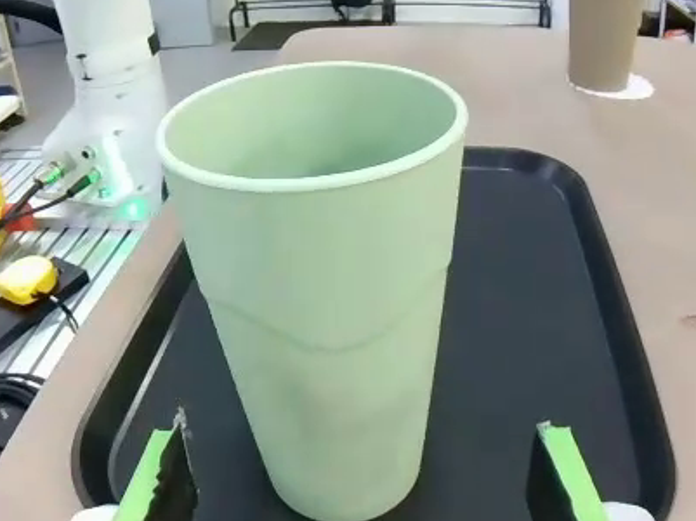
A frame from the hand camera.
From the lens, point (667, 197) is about 430 millimetres away.
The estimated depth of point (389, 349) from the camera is 181 millimetres.
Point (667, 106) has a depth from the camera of 569 millimetres.
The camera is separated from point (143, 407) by 295 millimetres.
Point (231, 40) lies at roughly 3891 millimetres from the camera.
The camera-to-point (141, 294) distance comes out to 372 millimetres.
